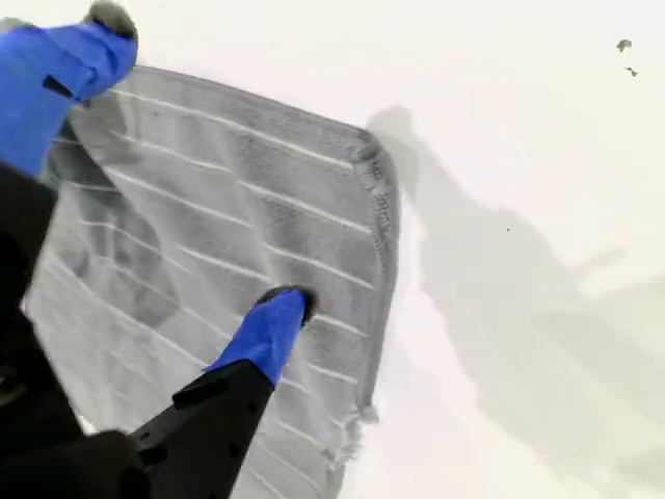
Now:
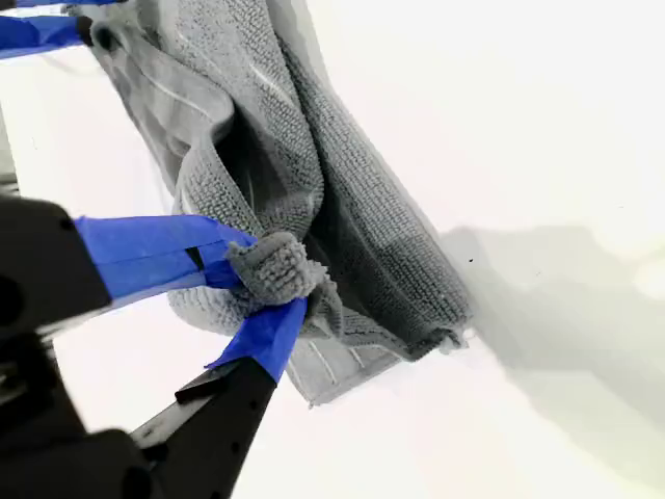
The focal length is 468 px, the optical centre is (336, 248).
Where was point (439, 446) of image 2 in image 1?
out of view
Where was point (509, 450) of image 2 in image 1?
out of view
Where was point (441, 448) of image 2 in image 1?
out of view
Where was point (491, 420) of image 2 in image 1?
out of view
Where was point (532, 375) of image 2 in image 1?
out of view
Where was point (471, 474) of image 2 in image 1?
out of view
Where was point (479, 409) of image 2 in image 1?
out of view
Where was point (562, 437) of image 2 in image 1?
out of view
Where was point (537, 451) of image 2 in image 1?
out of view
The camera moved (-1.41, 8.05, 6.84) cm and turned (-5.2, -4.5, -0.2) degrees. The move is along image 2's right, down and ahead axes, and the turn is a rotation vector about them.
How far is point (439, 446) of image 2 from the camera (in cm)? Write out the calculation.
Same point in image 1: out of view, so can't triangulate
Estimated depth ≈ 21.0 cm
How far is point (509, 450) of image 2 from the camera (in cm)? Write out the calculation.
Same point in image 1: out of view, so can't triangulate
Estimated depth ≈ 19.1 cm
